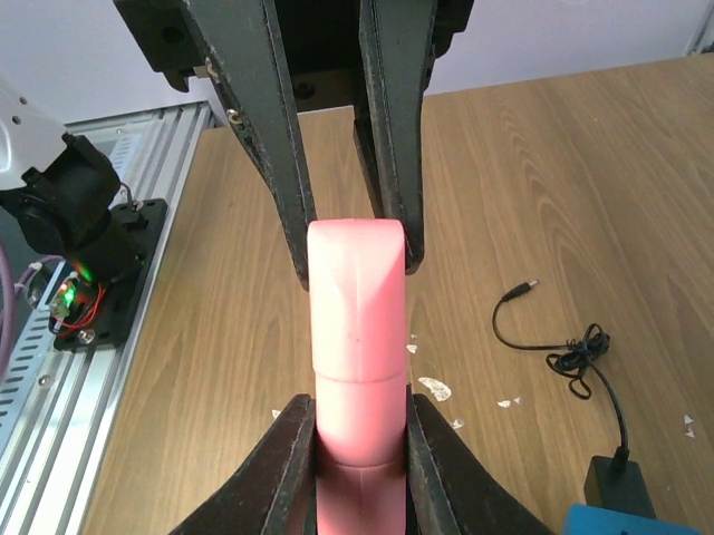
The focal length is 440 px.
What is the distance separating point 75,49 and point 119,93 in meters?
0.07

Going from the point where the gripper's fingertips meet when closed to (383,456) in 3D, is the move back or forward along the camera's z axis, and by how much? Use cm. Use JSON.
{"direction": "back", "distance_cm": 2.4}

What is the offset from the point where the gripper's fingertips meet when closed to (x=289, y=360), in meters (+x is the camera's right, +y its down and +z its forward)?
(-0.060, 0.046, 0.281)

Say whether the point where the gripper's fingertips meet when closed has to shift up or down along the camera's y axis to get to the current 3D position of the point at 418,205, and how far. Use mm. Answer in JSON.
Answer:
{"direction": "up", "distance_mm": 48}

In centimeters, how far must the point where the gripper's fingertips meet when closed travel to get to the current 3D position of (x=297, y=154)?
6.0

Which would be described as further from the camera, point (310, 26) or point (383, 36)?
point (310, 26)

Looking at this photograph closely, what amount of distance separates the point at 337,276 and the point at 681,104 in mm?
620

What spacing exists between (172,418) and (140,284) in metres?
0.16

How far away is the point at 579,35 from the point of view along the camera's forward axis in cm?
58.6

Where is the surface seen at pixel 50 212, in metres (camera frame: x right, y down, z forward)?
(-0.254, -0.047, 0.357)

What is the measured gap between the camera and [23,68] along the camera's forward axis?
0.61 metres

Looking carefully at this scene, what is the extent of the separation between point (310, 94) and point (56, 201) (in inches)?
11.95

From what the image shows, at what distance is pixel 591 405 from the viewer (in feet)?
1.05

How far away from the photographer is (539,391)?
33.1cm

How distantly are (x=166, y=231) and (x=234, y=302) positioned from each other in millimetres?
148

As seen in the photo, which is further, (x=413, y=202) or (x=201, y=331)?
(x=201, y=331)

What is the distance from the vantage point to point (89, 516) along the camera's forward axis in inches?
12.62

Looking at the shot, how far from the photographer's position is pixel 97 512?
0.32 meters

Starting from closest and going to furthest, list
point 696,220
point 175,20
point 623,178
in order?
point 175,20
point 696,220
point 623,178

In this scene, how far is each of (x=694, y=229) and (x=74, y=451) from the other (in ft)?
1.90

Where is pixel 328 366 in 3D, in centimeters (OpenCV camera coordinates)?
(-0.5, 1.6, 7.1)

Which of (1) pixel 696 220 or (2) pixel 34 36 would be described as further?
(2) pixel 34 36

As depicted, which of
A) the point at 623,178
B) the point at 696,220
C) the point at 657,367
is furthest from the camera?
the point at 623,178

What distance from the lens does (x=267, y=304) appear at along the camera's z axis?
0.42 meters

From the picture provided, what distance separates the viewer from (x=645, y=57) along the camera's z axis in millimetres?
615

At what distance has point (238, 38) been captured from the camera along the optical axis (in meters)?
0.09

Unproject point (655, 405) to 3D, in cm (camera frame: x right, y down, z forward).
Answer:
(21.5, 9.9, 31.3)
